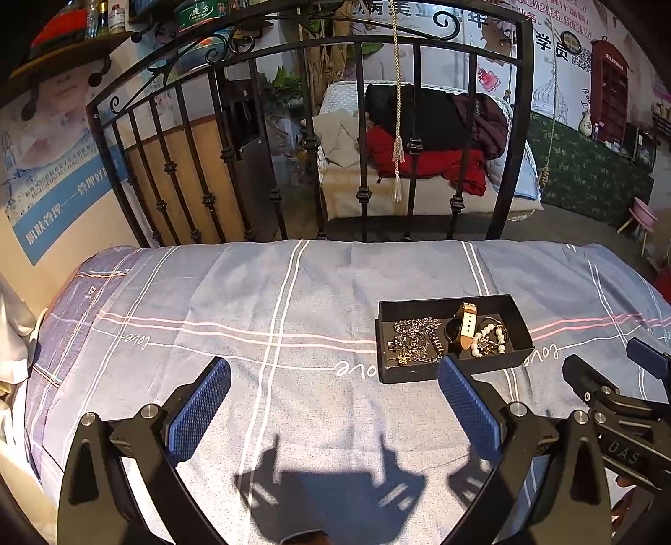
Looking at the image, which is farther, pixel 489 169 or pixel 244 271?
pixel 489 169

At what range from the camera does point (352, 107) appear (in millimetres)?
1163

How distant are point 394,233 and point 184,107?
3.344 feet

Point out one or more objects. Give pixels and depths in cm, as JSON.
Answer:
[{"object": "box", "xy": [420, 371], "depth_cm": 26.3}, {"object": "iron bed rail", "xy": [311, 140], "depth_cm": 50.4}]

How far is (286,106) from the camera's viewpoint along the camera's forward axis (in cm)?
154.9

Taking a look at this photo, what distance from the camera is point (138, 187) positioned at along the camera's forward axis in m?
0.676

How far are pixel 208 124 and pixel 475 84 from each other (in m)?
0.626

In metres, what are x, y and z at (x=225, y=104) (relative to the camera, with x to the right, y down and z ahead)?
(-0.421, -0.689, 0.748)

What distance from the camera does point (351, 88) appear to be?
45.39 inches

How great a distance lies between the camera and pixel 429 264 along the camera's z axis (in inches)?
16.03

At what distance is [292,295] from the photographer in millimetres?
380

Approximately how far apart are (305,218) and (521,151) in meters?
1.244

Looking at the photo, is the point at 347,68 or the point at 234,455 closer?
the point at 234,455

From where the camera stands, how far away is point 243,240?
75.9 cm

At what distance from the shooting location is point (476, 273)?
385 mm

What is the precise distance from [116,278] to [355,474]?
2.068 feet

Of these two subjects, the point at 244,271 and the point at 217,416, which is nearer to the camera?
the point at 217,416

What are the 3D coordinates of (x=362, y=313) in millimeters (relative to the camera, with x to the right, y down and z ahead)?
(38, 42, 352)
